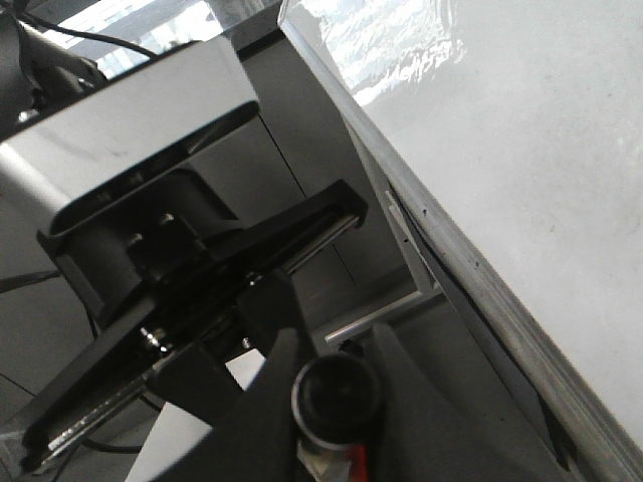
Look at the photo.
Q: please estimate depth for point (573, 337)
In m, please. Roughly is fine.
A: 0.22 m
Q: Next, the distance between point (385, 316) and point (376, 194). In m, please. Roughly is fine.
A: 0.39 m
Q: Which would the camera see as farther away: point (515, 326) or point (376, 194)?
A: Point (376, 194)
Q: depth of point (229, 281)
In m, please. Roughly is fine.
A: 0.19 m
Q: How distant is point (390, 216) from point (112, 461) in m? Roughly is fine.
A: 0.99 m
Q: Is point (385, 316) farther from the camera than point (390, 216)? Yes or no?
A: Yes
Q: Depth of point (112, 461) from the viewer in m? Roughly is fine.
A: 0.07 m
